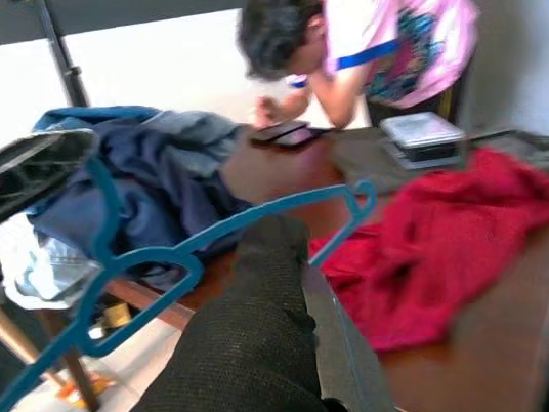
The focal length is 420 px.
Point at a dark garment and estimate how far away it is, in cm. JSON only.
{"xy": [168, 205], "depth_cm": 48.2}
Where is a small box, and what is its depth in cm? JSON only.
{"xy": [423, 141], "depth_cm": 65.7}
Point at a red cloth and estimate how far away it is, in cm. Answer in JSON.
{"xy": [455, 227], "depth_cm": 46.2}
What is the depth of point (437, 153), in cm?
66.3
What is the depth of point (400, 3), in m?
1.005
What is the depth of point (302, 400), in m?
0.063
